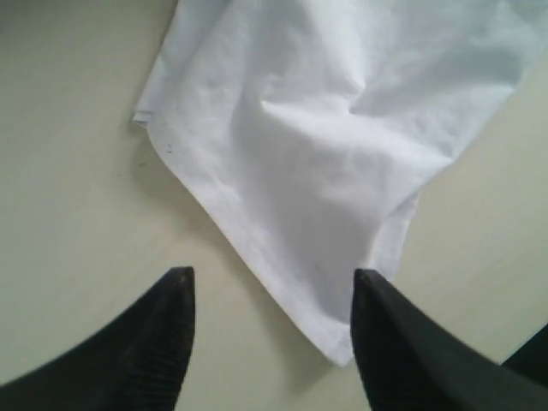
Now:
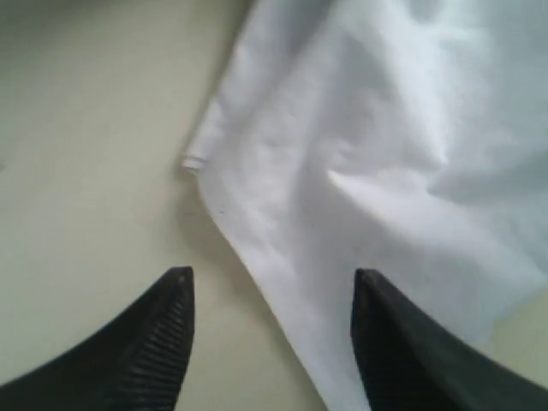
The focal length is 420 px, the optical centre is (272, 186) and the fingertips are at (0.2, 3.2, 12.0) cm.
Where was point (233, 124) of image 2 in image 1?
[175, 75]
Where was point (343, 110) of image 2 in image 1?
[269, 46]
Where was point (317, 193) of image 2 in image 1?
[253, 124]
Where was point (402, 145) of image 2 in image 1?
[323, 73]
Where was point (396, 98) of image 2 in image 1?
[314, 30]
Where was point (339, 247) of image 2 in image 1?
[278, 169]
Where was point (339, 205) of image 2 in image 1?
[274, 131]
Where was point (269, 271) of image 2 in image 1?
[218, 200]
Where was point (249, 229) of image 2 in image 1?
[196, 165]
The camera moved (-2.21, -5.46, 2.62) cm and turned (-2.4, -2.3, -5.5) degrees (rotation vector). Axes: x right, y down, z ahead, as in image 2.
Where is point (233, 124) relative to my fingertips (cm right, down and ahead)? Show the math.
Match in image 1: (175, 75)
Lens distortion: small
With the camera's turn undone = (175, 75) rotated by (2.4, 2.3, 5.5) degrees = (203, 49)
Shift in y = 49 − 124 = -75 px
Pixels from centre = 49 − 186 = -137 px
Depth = (focal length × move down − pixels from centre × move ahead) ÷ shift = (420 × (-5.46) − (-137) × 2.62) ÷ (-75) = (-2293.2 − (-358.94)) ÷ (-75) = -1934.26 ÷ (-75) = 25.8 cm
Right of the camera = (x − centre x) × depth ÷ focal length = (233 − 272) × 25.8 ÷ 420 = -2.4 cm
Down from the camera = (y − centre y) × depth ÷ focal length = (124 − 186) × 25.8 ÷ 420 = -3.8 cm
From the fingertips = (right, down, depth) − fingertips = (-2.4, -3.8, 25.8) − (0.2, 3.2, 12.0) = (-2.6, -7.0, 13.8) cm
Would closing now pinch that exact spot? no
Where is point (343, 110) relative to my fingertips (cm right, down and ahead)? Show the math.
Match in image 1: (269, 46)
Lens distortion: small
With the camera's turn undone = (269, 46) rotated by (2.4, 2.3, 5.5) degrees = (300, 27)
Shift in y = 27 − 110 = -83 px
Pixels from centre = 27 − 186 = -159 px
Depth = (focal length × move down − pixels from centre × move ahead) ÷ shift = (420 × (-5.46) − (-159) × 2.62) ÷ (-83) = (-2293.2 − (-416.58)) ÷ (-83) = -1876.62 ÷ (-83) = 22.6 cm
Right of the camera = (x − centre x) × depth ÷ focal length = (343 − 272) × 22.6 ÷ 420 = 3.8 cm
Down from the camera = (y − centre y) × depth ÷ focal length = (110 − 186) × 22.6 ÷ 420 = -4.1 cm
From the fingertips = (right, down, depth) − fingertips = (3.8, -4.1, 22.6) − (0.2, 3.2, 12.0) = (3.6, -7.3, 10.6) cm
Would closing now pinch that exact spot? no
